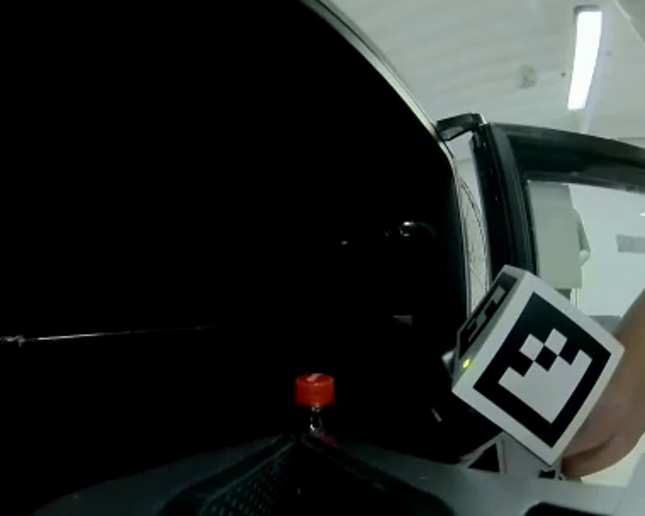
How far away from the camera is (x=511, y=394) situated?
9.1cm

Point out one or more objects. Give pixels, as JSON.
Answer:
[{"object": "red cap", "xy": [313, 387]}, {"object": "dark fridge", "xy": [92, 206]}]

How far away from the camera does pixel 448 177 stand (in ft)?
0.822

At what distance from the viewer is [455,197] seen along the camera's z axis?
247 millimetres

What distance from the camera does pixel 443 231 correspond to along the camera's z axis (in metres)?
0.252

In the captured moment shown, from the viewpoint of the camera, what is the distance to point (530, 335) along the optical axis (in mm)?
97

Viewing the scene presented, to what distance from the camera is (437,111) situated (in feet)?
7.665
